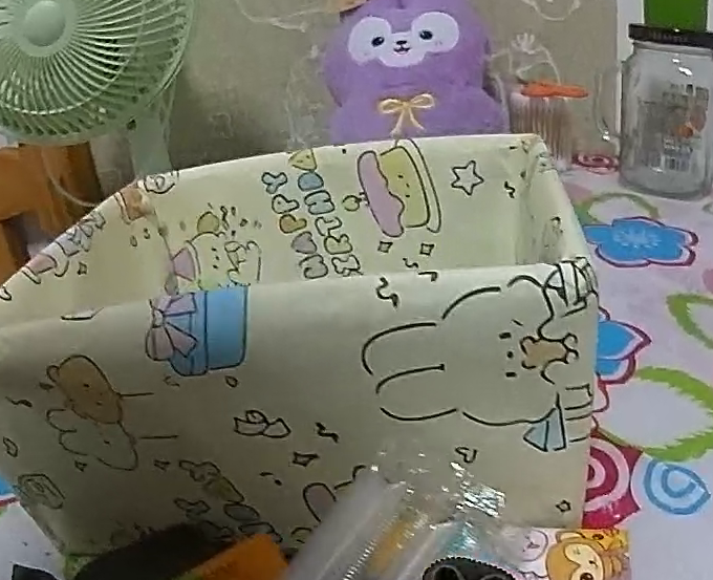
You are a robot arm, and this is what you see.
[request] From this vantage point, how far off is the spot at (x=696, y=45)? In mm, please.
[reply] ~417mm
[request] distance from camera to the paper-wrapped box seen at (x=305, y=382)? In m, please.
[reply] ~0.164m
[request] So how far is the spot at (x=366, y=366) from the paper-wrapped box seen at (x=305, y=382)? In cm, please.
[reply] ~1.7cm
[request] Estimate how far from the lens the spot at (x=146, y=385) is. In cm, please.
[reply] ~16.9cm
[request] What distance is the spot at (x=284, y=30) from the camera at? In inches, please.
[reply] ~24.3in
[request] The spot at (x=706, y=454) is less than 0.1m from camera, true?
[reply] No
